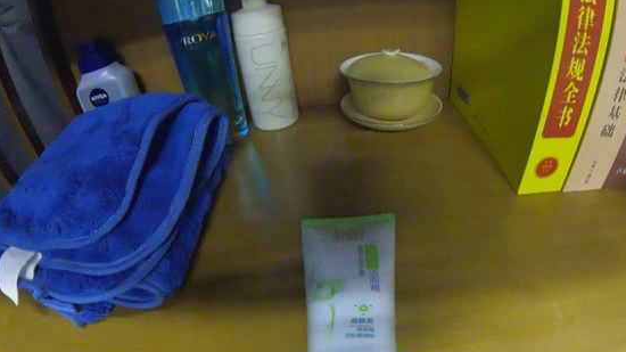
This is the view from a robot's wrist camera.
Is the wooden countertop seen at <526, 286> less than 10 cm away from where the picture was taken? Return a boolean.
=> False
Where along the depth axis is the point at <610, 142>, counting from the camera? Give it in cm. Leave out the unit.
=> 20.0
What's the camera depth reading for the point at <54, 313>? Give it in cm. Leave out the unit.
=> 19.0
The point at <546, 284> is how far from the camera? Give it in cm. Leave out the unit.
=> 17.0
